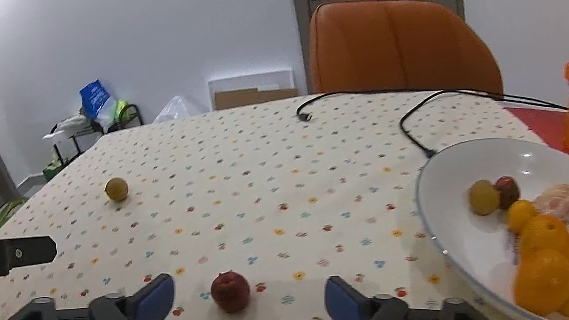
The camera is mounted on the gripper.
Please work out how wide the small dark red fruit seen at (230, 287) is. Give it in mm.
~25 millimetres.
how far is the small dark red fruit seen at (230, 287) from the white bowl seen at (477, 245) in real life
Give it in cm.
~16.9 centimetres.
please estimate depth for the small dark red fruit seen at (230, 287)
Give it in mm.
~190 millimetres.
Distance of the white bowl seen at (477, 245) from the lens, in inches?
~7.3 inches.
